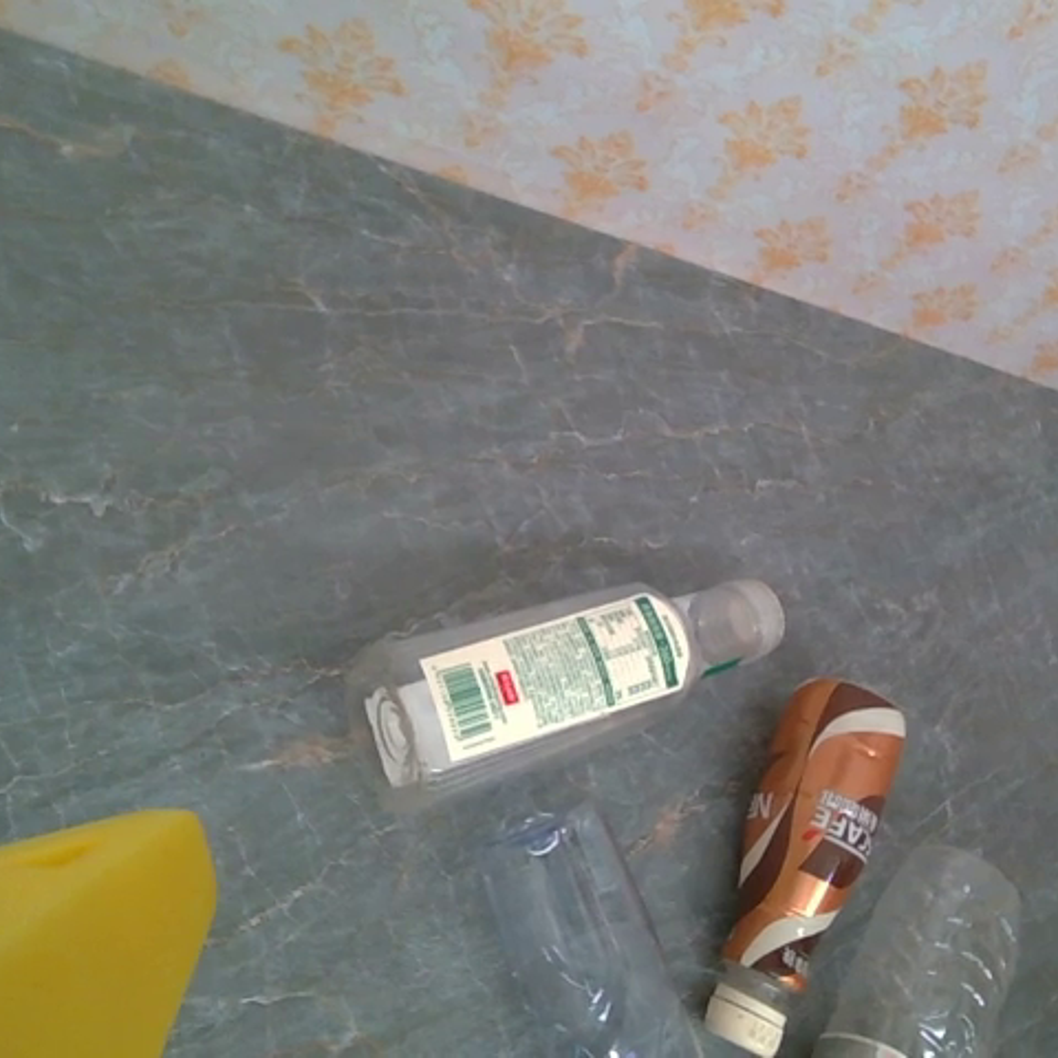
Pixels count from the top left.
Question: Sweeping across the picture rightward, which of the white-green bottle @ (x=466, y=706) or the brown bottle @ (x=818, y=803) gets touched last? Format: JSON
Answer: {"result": "the brown bottle"}

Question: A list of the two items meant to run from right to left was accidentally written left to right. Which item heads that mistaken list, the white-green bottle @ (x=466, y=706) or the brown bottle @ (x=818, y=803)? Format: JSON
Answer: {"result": "the white-green bottle"}

